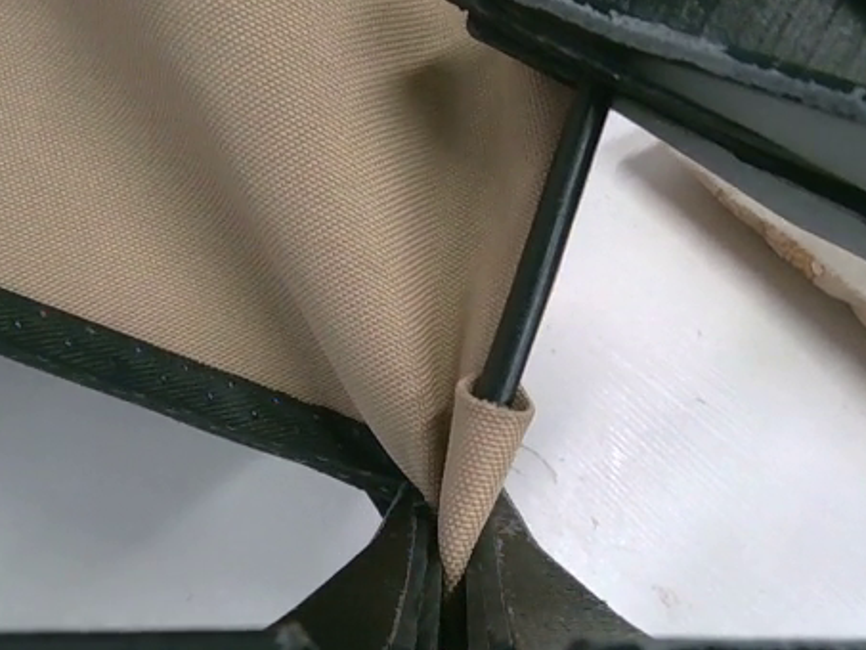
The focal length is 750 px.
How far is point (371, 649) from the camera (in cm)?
7.1
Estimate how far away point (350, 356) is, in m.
0.123
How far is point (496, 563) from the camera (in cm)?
10.0
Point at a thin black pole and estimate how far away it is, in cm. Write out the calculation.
Pixel: (503, 371)
Edges: (491, 400), (597, 91)
Span in the image = √((597 - 491)² + (400 - 91)²) = 327 px
Physical span ≈ 4.9 cm
Distance = focal length · physical span / span in the image = 750 · 4.9 / 327 = 11.2 cm
